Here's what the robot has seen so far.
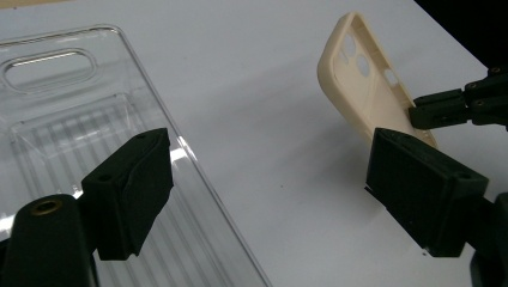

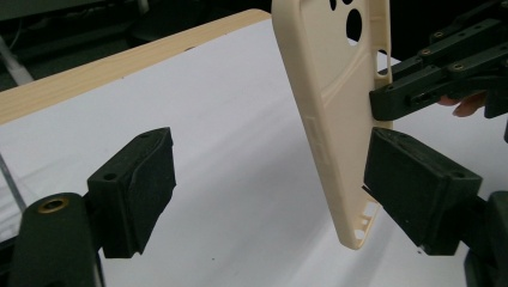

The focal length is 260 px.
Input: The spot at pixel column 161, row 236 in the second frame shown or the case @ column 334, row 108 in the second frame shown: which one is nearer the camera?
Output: case @ column 334, row 108 in the second frame shown
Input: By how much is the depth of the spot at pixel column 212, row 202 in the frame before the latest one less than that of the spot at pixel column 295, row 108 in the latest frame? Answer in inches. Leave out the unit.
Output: 5.6
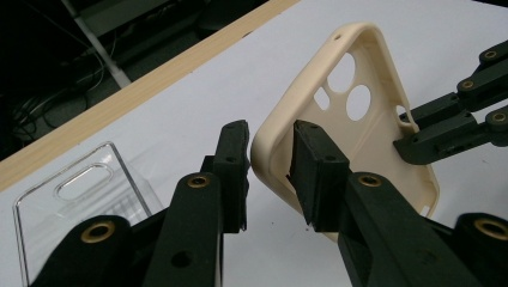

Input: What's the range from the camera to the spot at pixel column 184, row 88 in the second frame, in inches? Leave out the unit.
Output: 14.3
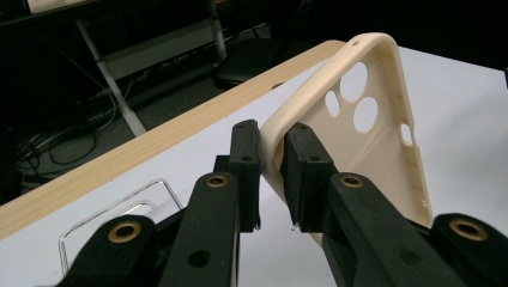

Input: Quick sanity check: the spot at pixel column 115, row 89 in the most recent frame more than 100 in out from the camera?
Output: no
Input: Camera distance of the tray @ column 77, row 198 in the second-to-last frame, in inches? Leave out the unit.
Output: 12.3
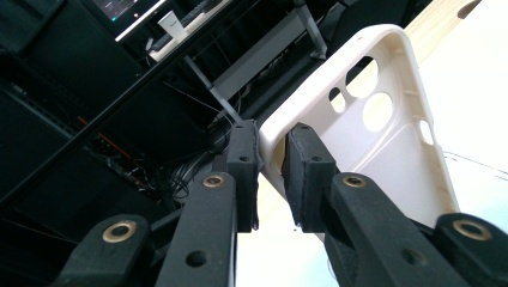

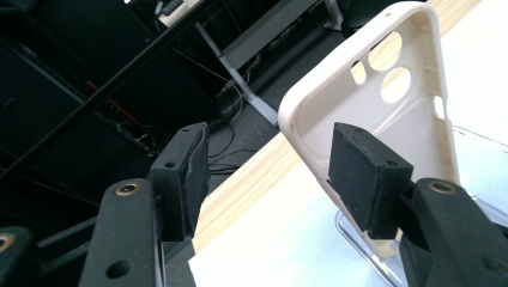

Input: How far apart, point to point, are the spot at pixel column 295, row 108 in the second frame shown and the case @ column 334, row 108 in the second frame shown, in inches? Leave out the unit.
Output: 9.2
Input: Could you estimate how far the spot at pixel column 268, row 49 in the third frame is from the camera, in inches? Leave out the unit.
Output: 16.7
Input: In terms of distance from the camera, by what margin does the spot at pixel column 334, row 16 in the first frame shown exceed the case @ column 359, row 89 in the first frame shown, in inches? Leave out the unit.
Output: 8.0
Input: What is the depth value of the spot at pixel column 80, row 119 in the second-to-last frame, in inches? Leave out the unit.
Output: 58.3
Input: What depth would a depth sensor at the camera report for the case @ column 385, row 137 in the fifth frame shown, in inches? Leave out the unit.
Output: 5.1
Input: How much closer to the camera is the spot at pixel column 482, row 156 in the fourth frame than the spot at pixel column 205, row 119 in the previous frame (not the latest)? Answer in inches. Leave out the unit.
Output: 59.4
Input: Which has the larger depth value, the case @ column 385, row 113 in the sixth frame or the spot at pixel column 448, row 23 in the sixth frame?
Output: spot at pixel column 448, row 23 in the sixth frame
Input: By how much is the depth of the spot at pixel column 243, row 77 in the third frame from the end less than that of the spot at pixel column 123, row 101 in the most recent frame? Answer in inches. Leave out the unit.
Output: 22.7
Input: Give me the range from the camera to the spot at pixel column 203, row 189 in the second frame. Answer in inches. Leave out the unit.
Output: 10.3
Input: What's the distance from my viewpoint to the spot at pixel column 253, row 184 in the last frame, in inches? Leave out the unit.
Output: 13.9
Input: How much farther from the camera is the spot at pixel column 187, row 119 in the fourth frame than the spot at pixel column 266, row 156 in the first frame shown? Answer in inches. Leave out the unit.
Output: 9.1
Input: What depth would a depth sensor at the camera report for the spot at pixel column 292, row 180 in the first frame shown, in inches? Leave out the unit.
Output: 9.7
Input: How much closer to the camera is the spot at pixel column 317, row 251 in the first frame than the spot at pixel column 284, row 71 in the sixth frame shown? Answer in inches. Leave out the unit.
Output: 57.9
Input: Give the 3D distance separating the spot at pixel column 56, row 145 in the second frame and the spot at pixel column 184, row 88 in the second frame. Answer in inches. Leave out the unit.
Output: 6.4
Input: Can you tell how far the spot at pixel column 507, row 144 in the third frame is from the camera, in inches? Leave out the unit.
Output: 5.2
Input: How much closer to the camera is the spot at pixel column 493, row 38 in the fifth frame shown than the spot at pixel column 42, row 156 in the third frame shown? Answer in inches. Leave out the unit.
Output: 4.5
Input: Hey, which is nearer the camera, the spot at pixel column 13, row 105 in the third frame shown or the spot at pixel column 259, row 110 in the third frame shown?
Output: spot at pixel column 259, row 110 in the third frame shown
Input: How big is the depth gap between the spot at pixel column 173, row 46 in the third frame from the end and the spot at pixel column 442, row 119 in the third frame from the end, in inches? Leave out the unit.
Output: 47.0
